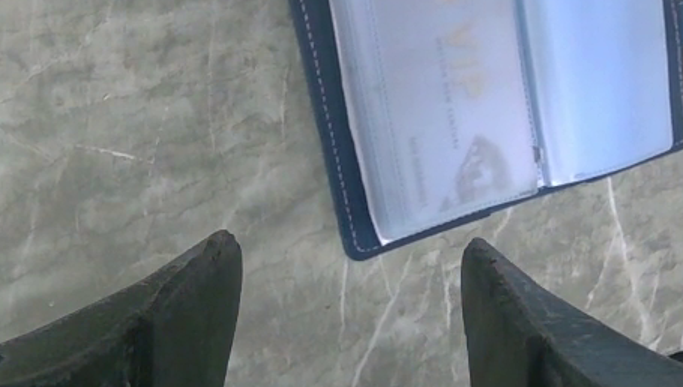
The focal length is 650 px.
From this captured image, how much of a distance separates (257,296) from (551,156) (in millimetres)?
118

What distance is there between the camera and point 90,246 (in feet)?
0.657

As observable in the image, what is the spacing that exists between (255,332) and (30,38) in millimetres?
114

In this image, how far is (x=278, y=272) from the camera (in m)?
0.221

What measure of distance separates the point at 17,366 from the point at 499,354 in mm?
68

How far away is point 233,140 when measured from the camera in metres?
0.209

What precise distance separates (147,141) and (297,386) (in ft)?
0.323

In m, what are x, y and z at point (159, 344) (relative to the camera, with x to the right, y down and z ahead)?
(-0.026, 0.021, 0.095)

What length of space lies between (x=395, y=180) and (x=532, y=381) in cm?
13.7

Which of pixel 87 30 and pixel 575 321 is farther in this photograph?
pixel 87 30

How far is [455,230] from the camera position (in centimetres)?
24.1

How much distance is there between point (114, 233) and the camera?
20.2cm

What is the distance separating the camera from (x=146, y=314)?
0.096 m

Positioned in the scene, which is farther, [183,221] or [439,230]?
[439,230]

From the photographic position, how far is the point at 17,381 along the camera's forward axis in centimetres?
6.8

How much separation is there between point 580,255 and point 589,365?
19.9cm

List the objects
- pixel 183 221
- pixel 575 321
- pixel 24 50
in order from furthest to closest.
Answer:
pixel 183 221
pixel 24 50
pixel 575 321

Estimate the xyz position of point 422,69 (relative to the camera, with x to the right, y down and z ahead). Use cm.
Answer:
(2.7, -4.1, 21.3)

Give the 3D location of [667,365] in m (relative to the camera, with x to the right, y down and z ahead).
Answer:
(0.039, 0.021, 0.076)

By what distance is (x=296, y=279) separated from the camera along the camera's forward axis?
224 millimetres

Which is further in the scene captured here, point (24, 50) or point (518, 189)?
point (518, 189)

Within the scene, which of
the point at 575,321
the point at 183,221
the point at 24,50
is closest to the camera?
the point at 575,321

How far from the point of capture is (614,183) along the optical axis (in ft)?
0.865
